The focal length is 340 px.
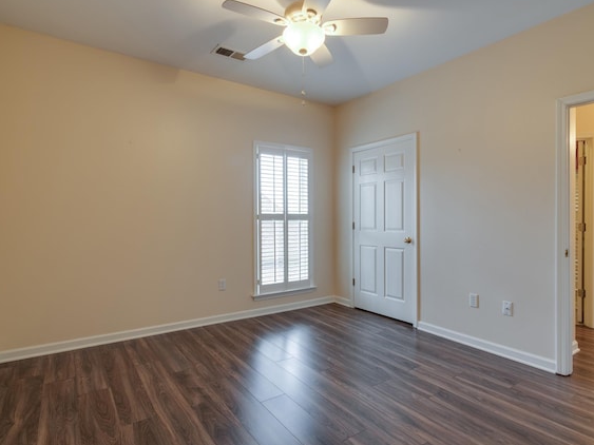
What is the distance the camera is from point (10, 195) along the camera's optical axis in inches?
112

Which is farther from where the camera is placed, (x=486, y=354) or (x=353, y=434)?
(x=486, y=354)

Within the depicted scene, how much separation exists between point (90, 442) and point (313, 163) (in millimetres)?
3734

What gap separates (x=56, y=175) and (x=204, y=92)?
5.63ft

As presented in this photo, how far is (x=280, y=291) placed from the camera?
14.4 feet

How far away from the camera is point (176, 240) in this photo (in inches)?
144

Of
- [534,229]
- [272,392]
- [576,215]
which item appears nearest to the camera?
[272,392]

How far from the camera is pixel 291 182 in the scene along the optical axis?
4479 mm

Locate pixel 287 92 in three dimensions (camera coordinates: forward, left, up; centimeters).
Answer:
(432, 12, 166)

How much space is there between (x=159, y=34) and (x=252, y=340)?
2.94 m

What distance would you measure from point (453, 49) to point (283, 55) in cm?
159

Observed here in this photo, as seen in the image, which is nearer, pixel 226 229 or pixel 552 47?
pixel 552 47

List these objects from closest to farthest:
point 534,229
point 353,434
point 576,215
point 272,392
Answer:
point 353,434 → point 272,392 → point 534,229 → point 576,215

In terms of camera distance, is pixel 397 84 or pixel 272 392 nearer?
pixel 272 392

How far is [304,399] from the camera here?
2298 millimetres

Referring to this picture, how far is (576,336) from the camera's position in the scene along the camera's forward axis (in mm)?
3491

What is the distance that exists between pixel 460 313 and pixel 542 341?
701 millimetres

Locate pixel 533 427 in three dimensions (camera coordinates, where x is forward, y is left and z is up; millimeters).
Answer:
(1992, -1369, -1189)

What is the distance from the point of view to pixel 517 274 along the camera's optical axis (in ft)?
9.70

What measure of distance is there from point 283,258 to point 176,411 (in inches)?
96.3

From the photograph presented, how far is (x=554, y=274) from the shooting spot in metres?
2.73

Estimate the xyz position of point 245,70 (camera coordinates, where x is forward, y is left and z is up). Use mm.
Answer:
(3663, 559, 1644)

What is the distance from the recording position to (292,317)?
13.6 feet
